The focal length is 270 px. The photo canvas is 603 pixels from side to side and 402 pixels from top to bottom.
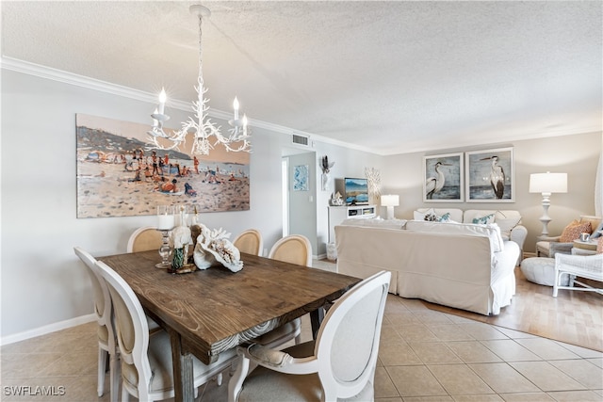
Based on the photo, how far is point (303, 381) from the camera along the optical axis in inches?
41.2

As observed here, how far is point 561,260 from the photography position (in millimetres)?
3096

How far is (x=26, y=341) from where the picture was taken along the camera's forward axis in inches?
90.8

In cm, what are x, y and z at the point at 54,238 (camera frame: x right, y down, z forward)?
(-225, 34, 247)

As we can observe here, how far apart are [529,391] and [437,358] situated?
53cm

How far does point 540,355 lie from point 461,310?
2.82 feet

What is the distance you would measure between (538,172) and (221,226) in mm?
5896

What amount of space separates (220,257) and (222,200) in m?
2.11

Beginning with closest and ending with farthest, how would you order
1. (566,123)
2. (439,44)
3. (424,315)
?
(439,44) → (424,315) → (566,123)

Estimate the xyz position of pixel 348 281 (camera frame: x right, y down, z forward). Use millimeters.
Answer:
(262, 450, 1526)

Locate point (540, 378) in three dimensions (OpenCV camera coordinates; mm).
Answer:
(1559, 1162, 1772)

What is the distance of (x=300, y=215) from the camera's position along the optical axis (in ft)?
18.2

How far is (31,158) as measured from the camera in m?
2.36

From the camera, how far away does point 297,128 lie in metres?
4.57

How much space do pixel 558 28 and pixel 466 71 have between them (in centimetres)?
69

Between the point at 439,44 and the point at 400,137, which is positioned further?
the point at 400,137

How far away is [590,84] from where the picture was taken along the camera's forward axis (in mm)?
2811

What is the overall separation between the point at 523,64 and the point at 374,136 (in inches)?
113

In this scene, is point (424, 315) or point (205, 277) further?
point (424, 315)

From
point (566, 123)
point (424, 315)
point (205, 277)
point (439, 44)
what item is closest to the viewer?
point (205, 277)

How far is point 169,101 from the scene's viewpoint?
319cm

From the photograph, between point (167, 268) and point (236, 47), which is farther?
point (236, 47)

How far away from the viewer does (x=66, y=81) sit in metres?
2.53
